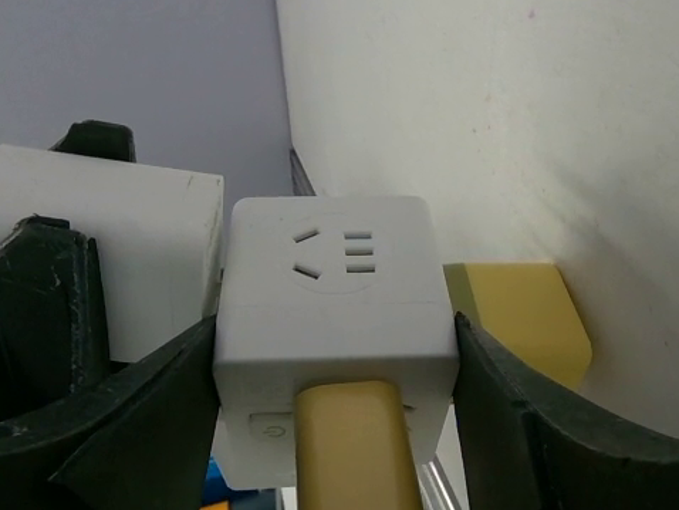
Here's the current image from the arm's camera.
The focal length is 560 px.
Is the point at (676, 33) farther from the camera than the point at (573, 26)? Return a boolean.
false
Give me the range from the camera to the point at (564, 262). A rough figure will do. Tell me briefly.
Approximately 7 inches.
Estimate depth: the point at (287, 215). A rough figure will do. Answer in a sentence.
It's about 6 inches away.
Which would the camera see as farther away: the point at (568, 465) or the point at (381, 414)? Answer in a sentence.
It's the point at (381, 414).
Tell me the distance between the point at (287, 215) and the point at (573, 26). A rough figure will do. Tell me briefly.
Around 4 inches, point to point.
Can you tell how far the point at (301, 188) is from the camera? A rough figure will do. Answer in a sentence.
The point at (301, 188) sits about 31 inches away.
